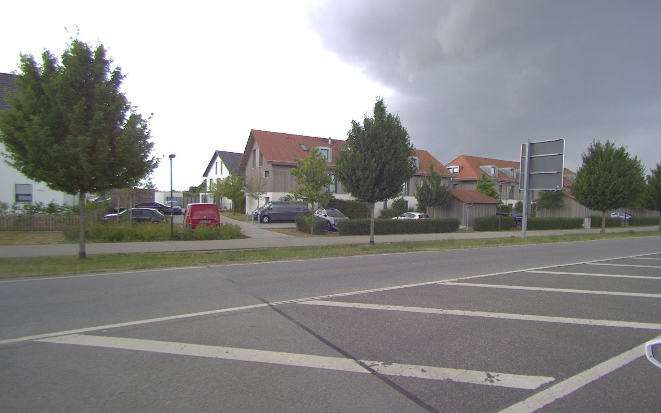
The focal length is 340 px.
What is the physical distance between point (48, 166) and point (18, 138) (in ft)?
3.14

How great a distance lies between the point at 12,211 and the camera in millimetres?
18019

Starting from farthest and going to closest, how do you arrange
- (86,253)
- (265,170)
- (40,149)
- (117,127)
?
(265,170) → (86,253) → (117,127) → (40,149)

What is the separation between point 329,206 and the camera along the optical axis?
37276 millimetres

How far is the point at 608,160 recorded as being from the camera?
2729cm

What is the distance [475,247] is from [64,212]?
21.5m

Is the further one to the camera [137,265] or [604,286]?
[137,265]

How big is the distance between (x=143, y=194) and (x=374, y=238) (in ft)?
98.0

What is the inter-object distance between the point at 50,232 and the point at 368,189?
627 inches

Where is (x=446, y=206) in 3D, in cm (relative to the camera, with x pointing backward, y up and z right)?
(-3296, 21, 1106)

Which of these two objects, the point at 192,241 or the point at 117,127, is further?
the point at 192,241

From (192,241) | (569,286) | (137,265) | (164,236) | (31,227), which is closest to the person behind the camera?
(569,286)

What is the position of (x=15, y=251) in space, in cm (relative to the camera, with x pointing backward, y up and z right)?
(-1188, -144, -1114)

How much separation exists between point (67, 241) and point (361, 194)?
1292 centimetres

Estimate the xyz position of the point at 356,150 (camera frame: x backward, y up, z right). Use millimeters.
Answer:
(-15863, 2607, 1106)

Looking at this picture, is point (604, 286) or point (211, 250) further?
point (211, 250)

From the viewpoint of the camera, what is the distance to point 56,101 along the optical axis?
9464mm

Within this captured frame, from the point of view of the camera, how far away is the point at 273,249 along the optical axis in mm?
13112

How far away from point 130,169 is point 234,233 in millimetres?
8032

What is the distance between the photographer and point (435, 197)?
31785mm

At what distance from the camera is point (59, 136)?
32.8ft

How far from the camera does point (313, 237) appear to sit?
18.6 meters

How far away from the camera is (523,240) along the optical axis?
15.5 meters
